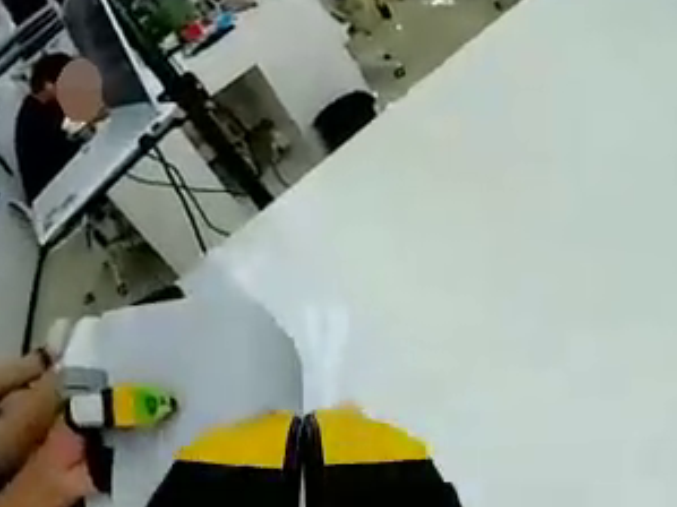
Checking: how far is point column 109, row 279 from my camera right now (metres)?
2.577 m
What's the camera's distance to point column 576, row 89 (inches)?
11.9 in
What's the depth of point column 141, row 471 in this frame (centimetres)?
23.8 cm
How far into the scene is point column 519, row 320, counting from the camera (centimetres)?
20.4 cm
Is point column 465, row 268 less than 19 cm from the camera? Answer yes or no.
No
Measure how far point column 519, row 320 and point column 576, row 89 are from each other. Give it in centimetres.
19.9 cm
